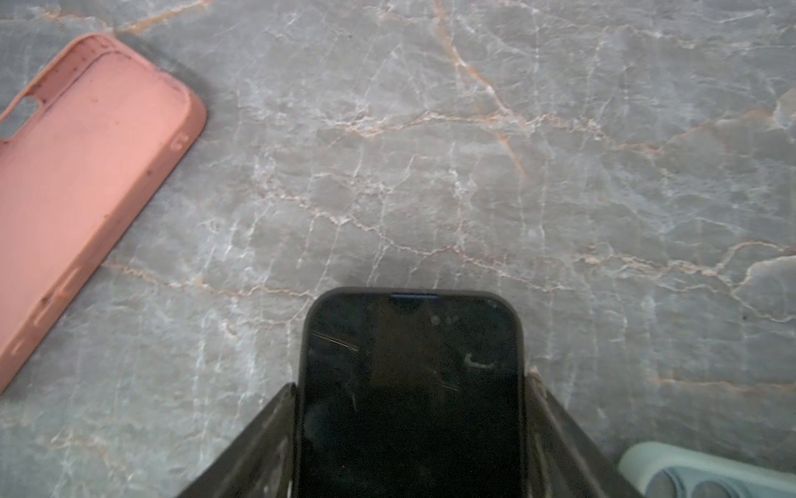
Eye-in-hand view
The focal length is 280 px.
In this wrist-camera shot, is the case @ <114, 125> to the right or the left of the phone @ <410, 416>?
Left.
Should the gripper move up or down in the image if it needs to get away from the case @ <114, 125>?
Down.
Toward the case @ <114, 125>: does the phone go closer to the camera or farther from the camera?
Farther.
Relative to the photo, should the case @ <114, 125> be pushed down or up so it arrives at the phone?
Down.
